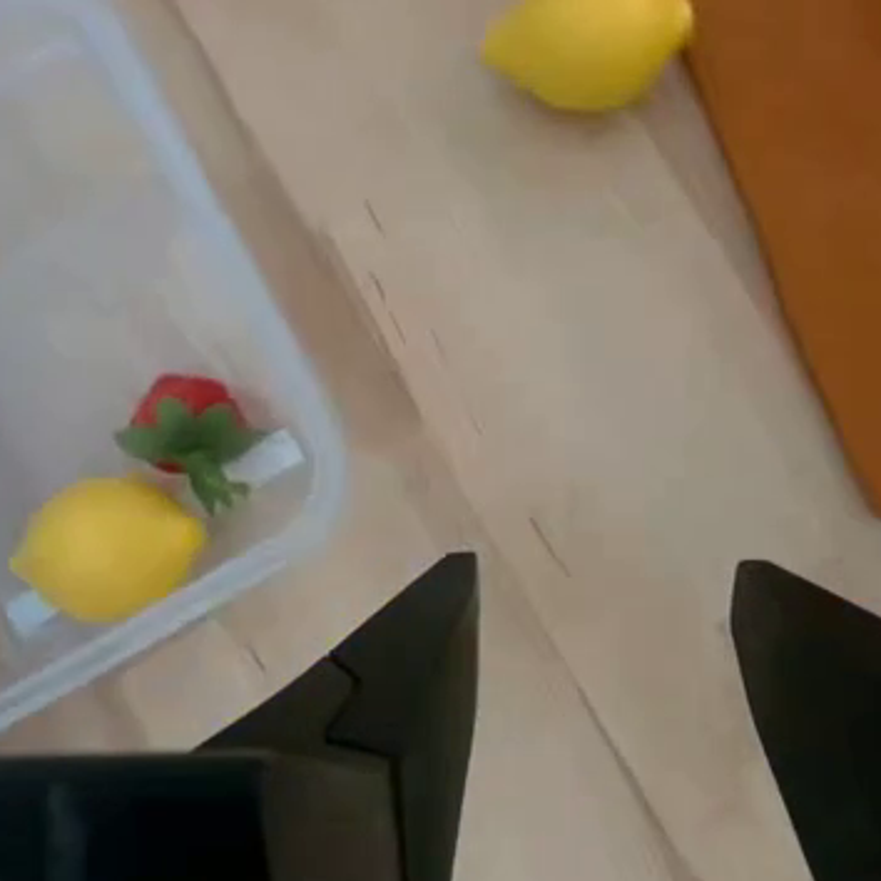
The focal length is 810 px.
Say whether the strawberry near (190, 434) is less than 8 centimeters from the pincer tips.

No

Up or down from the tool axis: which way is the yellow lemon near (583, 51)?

up

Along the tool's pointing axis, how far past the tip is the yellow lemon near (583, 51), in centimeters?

16.5

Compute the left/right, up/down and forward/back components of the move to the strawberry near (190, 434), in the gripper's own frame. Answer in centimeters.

left 10.8, down 2.2, forward 12.9

